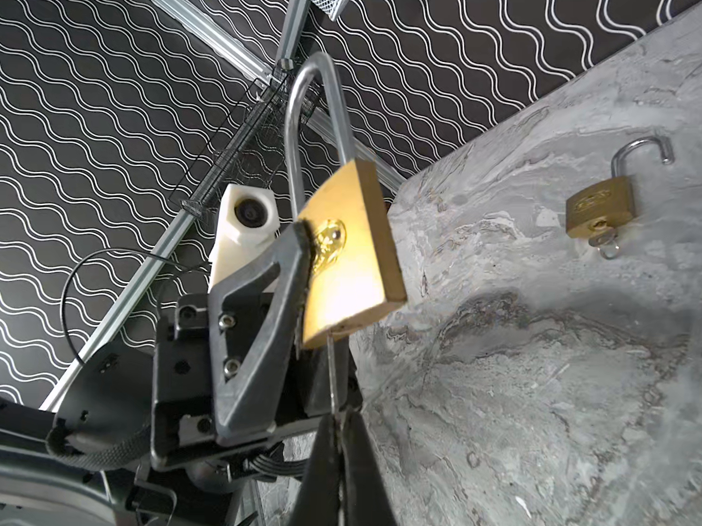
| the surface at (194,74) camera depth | 71.7 centimeters |
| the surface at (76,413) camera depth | 18.0 centimeters |
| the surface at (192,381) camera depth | 14.4 centimeters |
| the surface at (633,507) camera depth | 18.6 centimeters |
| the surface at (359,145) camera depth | 84.1 centimeters |
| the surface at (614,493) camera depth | 19.5 centimeters |
